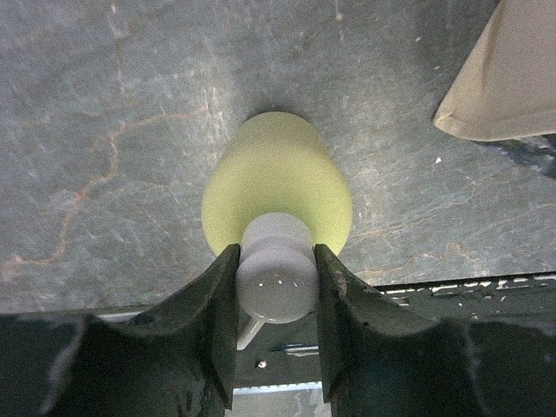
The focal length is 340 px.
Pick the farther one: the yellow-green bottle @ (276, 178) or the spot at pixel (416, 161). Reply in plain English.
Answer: Ranking the yellow-green bottle @ (276, 178) and the spot at pixel (416, 161) by depth, the farther comes out as the spot at pixel (416, 161).
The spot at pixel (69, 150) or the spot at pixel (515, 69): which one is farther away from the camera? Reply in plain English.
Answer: Out of the spot at pixel (69, 150) and the spot at pixel (515, 69), the one further from the camera is the spot at pixel (69, 150).
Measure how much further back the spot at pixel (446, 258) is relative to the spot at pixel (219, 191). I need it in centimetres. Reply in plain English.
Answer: Compared with the spot at pixel (219, 191), the spot at pixel (446, 258) is farther from the lens by 16.5 cm.
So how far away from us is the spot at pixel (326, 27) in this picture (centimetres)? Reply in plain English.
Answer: The range from the camera to the spot at pixel (326, 27) is 24.4 cm.
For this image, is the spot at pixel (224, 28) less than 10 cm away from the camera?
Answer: No
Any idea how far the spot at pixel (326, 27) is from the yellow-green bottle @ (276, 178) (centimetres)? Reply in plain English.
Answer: Measured point to point, the spot at pixel (326, 27) and the yellow-green bottle @ (276, 178) are 15.5 cm apart.
